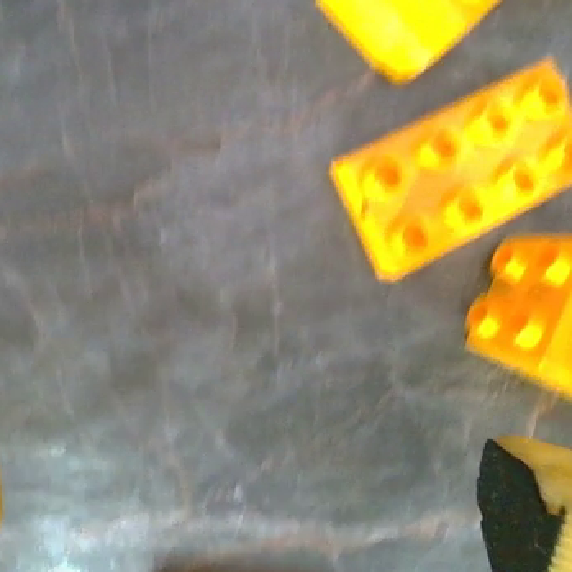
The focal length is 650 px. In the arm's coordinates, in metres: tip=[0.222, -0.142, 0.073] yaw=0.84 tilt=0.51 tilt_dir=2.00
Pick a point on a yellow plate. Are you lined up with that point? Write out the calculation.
Yellow plate: pixel (464, 172)
Spot straight below the gripper: (176, 380)
Error right in the image ~ 0.072 m
Error up in the image ~ 0.050 m
Image right, in the arm's axes = (cos(yaw), sin(yaw)) = (cos(0.84), sin(0.84)) = (0.667, 0.745)
Image up, in the arm's axes = (-sin(yaw), cos(yaw)) = (-0.745, 0.667)
Move = error right * image right + error up * image up = 0.072 * (0.667, 0.745) + 0.050 * (-0.745, 0.667) = (0.011, 0.087) m
Goal = tip + move = (0.222, -0.142) + (0.011, 0.087) = (0.233, -0.055) m
Length of the move = sqrt(0.011**2 + 0.087**2) = 0.088 m
Lined up (within 0.02 m)? 0.088 >= 0.02, so no
